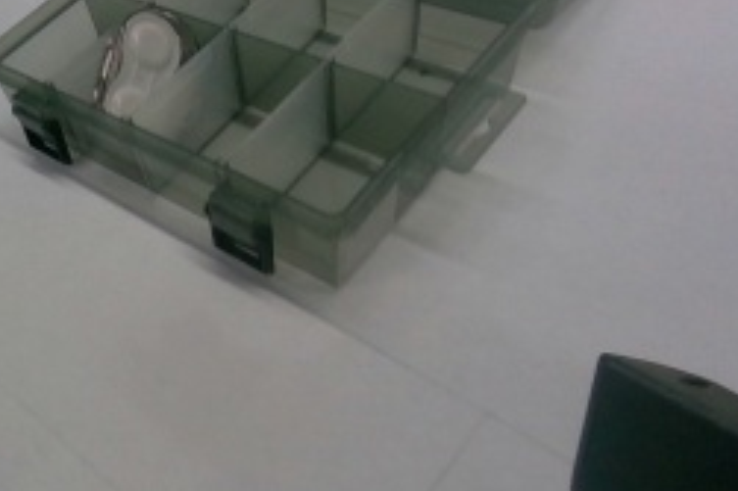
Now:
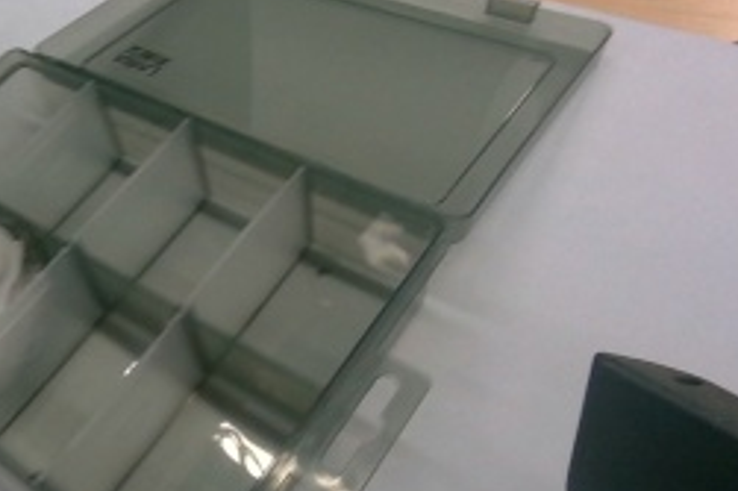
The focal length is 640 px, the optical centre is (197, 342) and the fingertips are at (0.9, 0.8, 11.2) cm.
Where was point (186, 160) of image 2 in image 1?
out of view
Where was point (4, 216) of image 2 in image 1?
[169, 13]
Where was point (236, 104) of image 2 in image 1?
out of view
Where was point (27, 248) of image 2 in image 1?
[186, 43]
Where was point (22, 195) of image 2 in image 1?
[182, 2]
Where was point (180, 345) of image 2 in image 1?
[320, 95]
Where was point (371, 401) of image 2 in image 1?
[479, 119]
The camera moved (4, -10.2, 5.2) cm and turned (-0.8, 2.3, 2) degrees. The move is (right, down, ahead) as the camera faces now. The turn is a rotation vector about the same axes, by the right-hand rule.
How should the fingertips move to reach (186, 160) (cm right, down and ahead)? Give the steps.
Match in image 1: out of view, so can't triangulate
Depth ≈ 23.5 cm
Right of the camera = (x − centre x) × depth / focal length = (186 − 197) × 23.5 / 640 = -0.4 cm
Down from the camera = (y − centre y) × depth / focal length = (160 − 342) × 23.5 / 640 = -6.7 cm
Offset = (right, down, depth) − fingertips = (-0.4, -6.7, 23.5) − (0.9, 0.8, 11.2) = (-1.3, -7.5, 12.3) cm
Between the fingers? no
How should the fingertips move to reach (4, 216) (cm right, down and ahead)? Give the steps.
Match in image 1: (169, 13)
Lens distortion: small
With the camera's turn undone = (169, 13) rotated by (0.8, -2.3, -2) degrees = (131, 2)
Shift in y = 2 − 216 = -214 px
Pixels from centre = 2 − 342 = -340 px
Depth = (focal length × move down − pixels from centre × move ahead) / shift = (640 × (-10.2) − (-340) × 5.2) / (-214) = (-6528 − (-1768)) / (-214) = -4760 / (-214) = 22.2 cm
Right of the camera = (x − centre x) × depth / focal length = (4 − 197) × 22.2 / 640 = -6.7 cm
Down from the camera = (y − centre y) × depth / focal length = (216 − 342) × 22.2 / 640 = -4.4 cm
Offset = (right, down, depth) − fingertips = (-6.7, -4.4, 22.2) − (0.9, 0.8, 11.2) = (-7.6, -5.2, 11.0) cm
Between the fingers? no
